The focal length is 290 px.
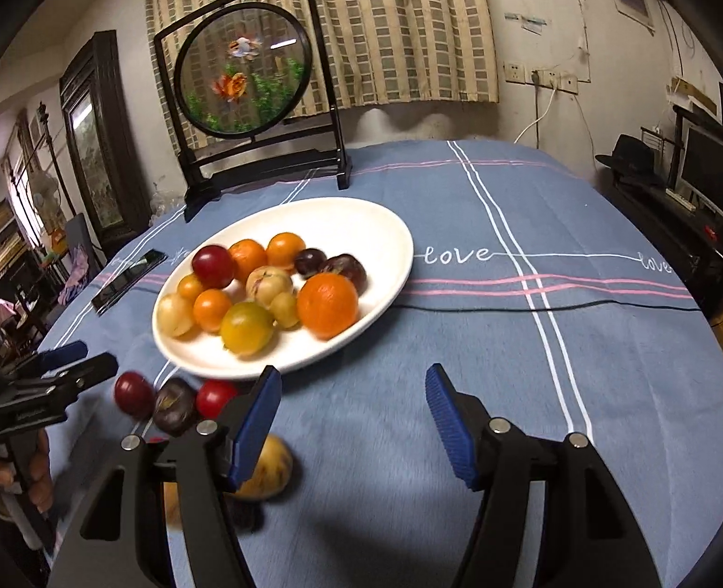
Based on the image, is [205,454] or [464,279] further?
[464,279]

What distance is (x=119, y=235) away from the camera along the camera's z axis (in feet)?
4.148

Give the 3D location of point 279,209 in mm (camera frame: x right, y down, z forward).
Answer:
(-103, -107, 344)

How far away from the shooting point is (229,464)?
0.061 metres

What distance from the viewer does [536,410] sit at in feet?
0.447

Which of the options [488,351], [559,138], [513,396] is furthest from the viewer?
[559,138]

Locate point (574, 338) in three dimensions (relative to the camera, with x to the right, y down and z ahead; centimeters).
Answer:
(15.3, 3.2, 16.3)

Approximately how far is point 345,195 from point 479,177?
0.215 m

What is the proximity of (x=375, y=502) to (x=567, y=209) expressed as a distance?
0.378 m

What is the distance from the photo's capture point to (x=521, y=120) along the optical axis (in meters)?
0.851

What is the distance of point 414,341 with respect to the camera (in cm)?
19.5

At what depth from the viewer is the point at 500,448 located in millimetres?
64

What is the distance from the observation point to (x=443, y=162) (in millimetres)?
459

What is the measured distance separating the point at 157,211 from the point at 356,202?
146.5cm

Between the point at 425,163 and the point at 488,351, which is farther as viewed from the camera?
the point at 425,163

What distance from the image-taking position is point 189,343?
21.6 centimetres

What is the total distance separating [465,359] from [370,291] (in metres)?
0.096
